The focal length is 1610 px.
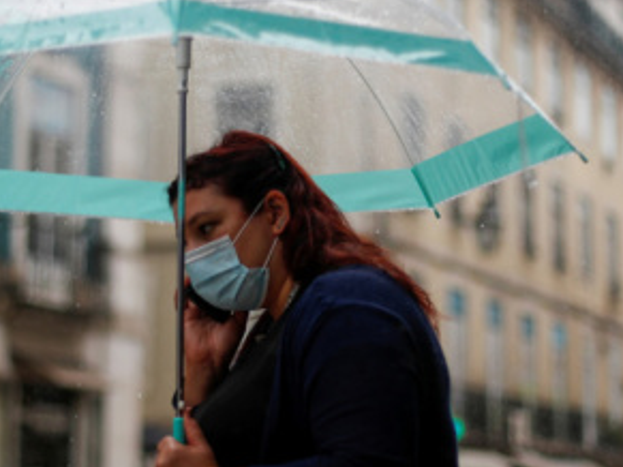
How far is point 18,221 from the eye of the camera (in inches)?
602

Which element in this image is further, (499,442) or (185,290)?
(499,442)

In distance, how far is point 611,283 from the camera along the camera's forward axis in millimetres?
20635

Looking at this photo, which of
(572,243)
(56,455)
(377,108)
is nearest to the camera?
(377,108)

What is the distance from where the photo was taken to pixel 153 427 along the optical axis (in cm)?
1771

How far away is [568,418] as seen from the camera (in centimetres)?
2187

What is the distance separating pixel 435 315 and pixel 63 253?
14130 mm

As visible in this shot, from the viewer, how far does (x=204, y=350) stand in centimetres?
236

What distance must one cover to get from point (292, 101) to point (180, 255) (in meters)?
1.11

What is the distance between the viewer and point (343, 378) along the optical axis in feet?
5.90

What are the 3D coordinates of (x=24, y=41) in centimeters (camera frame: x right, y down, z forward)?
(-45, -30, 251)

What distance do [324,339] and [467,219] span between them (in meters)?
20.0

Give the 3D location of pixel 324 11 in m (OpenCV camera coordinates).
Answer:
(0.02, -0.34, 2.44)

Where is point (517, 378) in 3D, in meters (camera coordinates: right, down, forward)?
(2.91, 2.05, 22.85)

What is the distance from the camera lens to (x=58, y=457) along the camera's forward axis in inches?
629

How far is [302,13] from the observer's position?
241cm

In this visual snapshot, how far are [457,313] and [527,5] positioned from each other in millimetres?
4739

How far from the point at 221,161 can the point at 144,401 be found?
15.7 m

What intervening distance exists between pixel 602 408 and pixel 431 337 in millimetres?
19727

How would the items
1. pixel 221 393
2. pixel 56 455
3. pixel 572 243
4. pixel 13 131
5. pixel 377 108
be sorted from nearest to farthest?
pixel 221 393 → pixel 377 108 → pixel 13 131 → pixel 56 455 → pixel 572 243

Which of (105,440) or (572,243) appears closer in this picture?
(105,440)

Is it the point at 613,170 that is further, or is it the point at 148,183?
the point at 613,170

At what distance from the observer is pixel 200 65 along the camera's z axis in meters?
3.21
